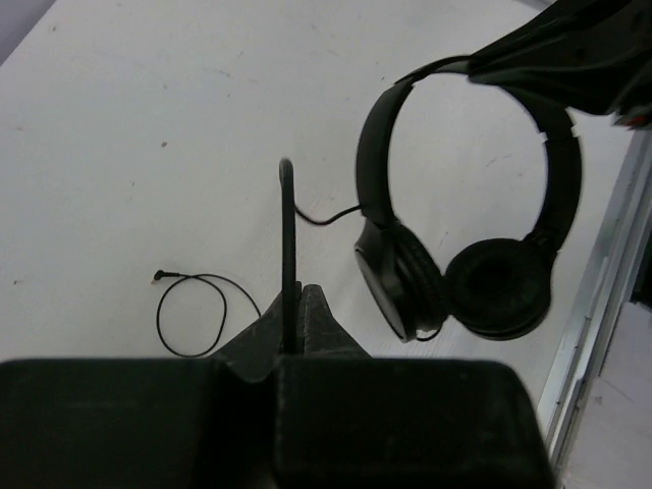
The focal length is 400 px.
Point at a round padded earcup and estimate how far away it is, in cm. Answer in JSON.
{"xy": [499, 279], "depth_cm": 26.9}
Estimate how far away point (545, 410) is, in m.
0.405
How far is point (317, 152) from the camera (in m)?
0.454
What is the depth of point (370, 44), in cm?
49.0
